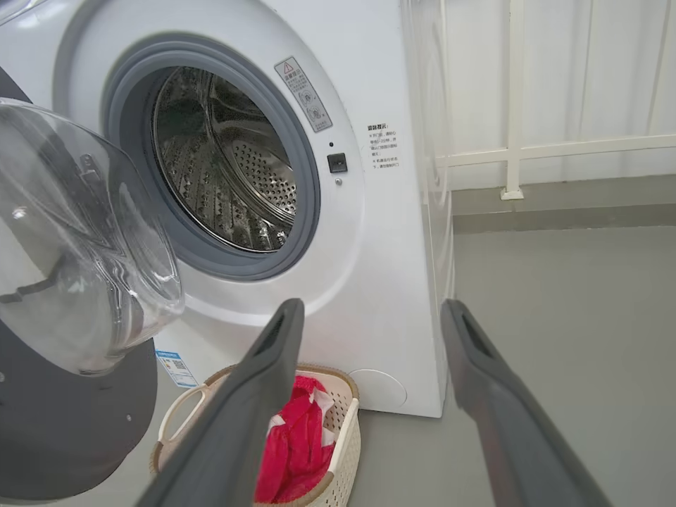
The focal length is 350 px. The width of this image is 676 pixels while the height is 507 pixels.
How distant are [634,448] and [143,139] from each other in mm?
948

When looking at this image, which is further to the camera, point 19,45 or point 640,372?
point 640,372

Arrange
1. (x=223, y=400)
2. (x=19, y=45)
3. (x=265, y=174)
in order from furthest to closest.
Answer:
(x=265, y=174)
(x=19, y=45)
(x=223, y=400)

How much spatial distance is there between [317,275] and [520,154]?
3.417 feet

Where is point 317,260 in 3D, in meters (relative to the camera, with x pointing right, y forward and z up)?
(-0.033, 0.535, -0.012)

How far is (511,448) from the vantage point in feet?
0.191

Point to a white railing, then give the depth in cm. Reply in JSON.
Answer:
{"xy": [615, 144], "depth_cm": 112.0}

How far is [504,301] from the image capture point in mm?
888

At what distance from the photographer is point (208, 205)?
866mm

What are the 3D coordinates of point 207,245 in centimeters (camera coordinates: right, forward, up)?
(-24.1, 65.2, 1.3)

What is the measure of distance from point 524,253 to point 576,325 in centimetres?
37.0

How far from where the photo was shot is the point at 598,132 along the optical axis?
1.182 metres

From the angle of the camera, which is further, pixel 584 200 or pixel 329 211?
pixel 584 200

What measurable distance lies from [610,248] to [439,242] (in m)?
0.818

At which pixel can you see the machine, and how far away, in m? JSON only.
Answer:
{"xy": [376, 281], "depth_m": 0.490}

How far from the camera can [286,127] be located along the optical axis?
0.448 metres

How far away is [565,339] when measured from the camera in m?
0.724

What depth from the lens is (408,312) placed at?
1.631 feet

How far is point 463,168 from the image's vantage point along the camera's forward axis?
1.389 m
